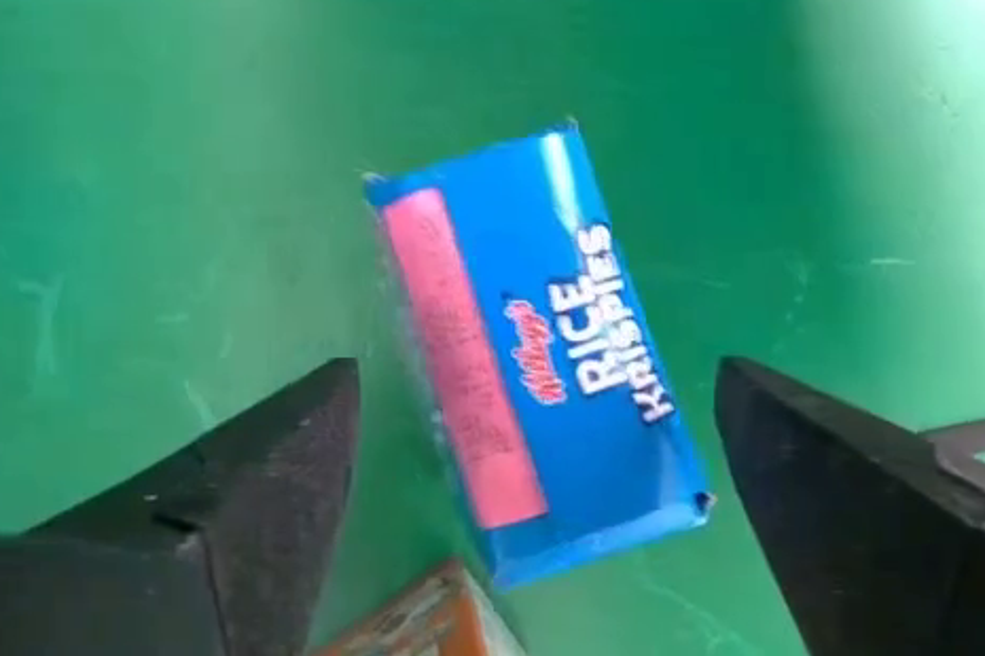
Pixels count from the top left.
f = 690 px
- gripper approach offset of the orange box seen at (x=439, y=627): 3.2 centimeters
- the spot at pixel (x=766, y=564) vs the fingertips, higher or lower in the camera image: Lower
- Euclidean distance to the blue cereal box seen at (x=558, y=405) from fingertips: 0.2 centimeters
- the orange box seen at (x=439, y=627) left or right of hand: Left
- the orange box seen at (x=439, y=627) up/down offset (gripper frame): Down by 8.3 centimeters
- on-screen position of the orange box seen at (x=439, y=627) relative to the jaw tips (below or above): Below
